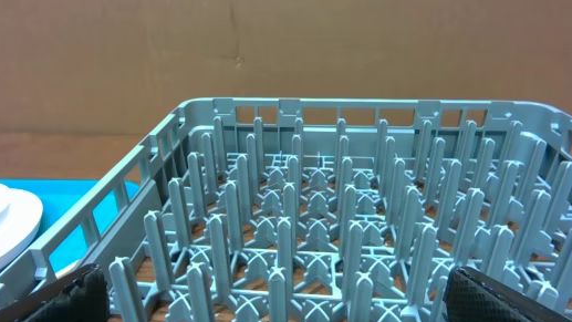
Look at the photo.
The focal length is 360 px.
[request] Next, the distance between the spot at [89, 304] and the spot at [324, 19].
(a) 53.0 cm (b) 75.5 cm
[reply] a
[request] Now determine: the spot at [89, 304] or the spot at [538, 73], which is farther from the camera?
(a) the spot at [538, 73] (b) the spot at [89, 304]
[reply] a
[request] So which is further, the spot at [177, 235] or the spot at [481, 1]?
(a) the spot at [177, 235] (b) the spot at [481, 1]
[reply] b
[request] the depth at the spot at [91, 43]?
(a) 58.9 cm (b) 32.6 cm
[reply] a
[request] Can you tell if the spot at [324, 19] is more than 80 cm away from the camera?
(a) Yes (b) No
[reply] b
[request] What's the 3D distance the spot at [177, 235] to the spot at [390, 80]?
(a) 24.2 cm (b) 39.9 cm (c) 14.7 cm (d) 8.9 cm
[reply] b
[request] I'd like the distance from the camera to the spot at [390, 80].
(a) 56.9 cm (b) 32.5 cm
[reply] a
